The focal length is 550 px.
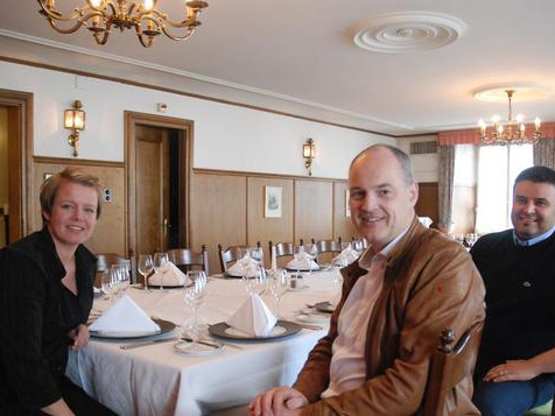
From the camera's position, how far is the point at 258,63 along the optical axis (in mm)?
6165

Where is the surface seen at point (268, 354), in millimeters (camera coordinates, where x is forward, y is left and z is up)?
(2241, 35, -593)

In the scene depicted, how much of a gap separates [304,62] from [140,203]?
10.8ft

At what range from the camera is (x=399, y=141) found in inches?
477

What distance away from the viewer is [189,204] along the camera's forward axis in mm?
7700

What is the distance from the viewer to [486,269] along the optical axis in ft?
8.39

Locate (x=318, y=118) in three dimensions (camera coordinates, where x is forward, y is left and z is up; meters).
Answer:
(9.68, -0.73, 1.57)

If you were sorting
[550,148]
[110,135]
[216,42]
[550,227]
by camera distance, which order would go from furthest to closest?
[550,148], [110,135], [216,42], [550,227]

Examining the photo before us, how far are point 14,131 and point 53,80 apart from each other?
27.5 inches

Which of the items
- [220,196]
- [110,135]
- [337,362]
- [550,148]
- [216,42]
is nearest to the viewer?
[337,362]

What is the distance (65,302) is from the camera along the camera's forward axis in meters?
2.26

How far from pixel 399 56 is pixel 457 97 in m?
2.51

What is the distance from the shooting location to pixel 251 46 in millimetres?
5518

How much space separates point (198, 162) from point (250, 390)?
5880mm

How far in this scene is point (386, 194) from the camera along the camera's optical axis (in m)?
1.75

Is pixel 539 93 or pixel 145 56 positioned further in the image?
pixel 539 93

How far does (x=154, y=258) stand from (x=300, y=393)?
7.93 feet

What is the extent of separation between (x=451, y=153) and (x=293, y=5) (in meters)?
7.66

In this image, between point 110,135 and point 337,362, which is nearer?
point 337,362

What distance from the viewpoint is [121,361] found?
7.10 ft

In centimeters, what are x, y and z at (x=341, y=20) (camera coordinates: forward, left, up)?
(475, -55, 161)

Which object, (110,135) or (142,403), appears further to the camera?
(110,135)

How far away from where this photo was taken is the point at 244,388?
214cm
